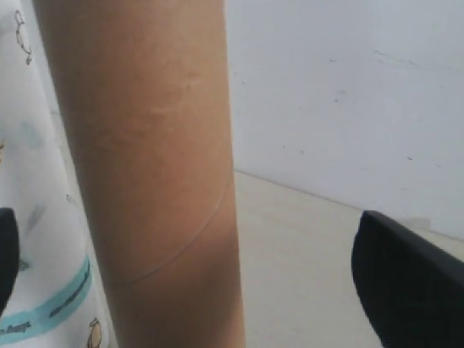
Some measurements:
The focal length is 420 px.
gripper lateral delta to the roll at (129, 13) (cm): left 1.3
